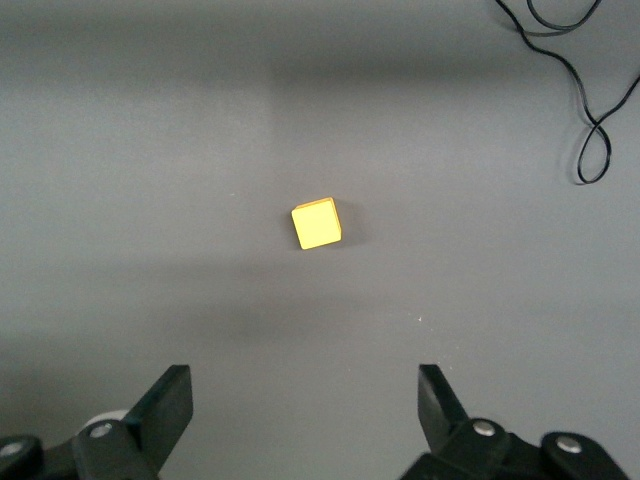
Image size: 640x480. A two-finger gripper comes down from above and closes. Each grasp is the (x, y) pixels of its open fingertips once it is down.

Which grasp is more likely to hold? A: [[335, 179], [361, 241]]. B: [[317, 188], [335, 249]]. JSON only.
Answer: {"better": "B", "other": "slips"}

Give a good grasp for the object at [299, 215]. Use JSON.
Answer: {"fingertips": [[291, 228], [344, 214]]}

